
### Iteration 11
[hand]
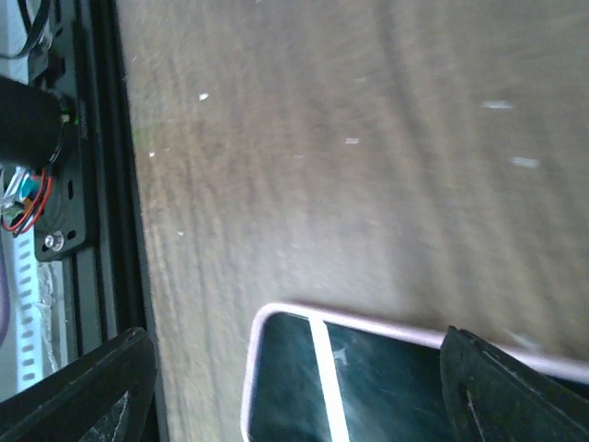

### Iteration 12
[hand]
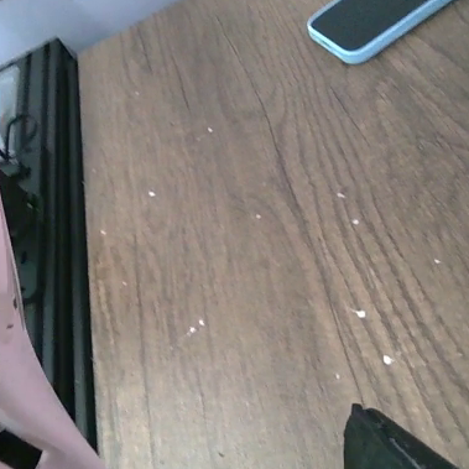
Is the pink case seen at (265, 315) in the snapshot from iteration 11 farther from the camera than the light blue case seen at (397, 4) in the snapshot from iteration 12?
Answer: no

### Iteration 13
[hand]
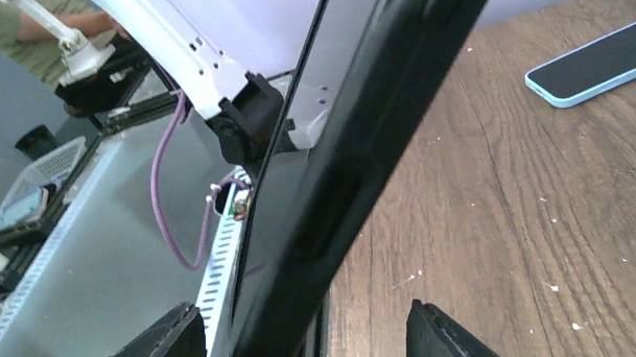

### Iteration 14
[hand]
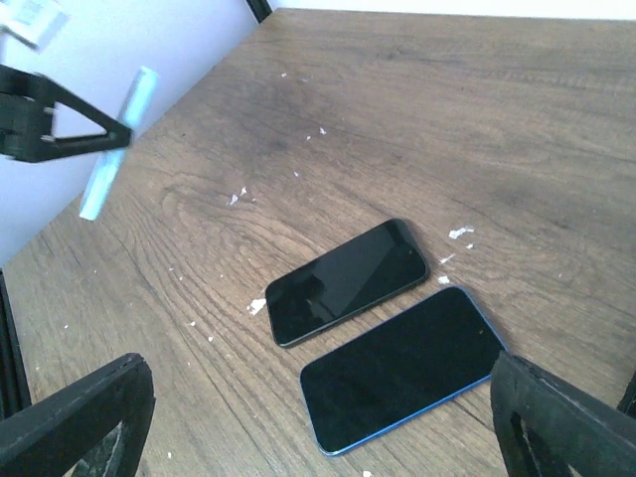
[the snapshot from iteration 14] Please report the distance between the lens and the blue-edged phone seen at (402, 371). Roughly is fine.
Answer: 11 inches
